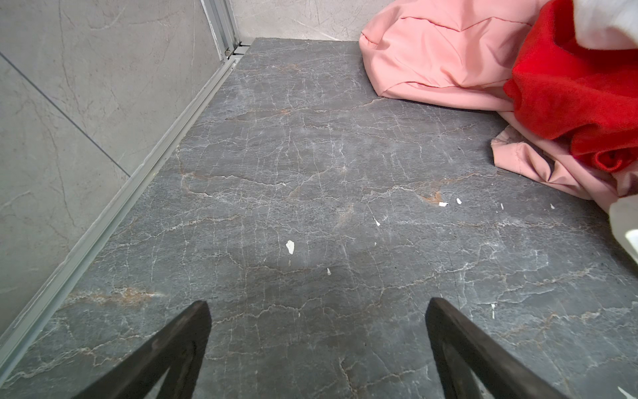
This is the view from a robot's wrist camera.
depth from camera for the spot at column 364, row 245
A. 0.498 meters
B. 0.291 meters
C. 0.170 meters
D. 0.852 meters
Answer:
C
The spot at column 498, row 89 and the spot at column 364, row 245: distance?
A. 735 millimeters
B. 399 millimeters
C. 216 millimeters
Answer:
C
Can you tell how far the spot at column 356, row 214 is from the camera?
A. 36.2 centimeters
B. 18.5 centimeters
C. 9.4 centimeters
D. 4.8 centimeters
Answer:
B
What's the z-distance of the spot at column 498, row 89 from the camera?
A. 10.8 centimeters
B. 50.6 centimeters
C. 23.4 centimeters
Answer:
C
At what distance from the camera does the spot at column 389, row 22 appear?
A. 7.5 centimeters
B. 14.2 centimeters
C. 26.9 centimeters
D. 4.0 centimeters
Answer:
C
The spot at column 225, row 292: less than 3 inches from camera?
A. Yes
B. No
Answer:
B
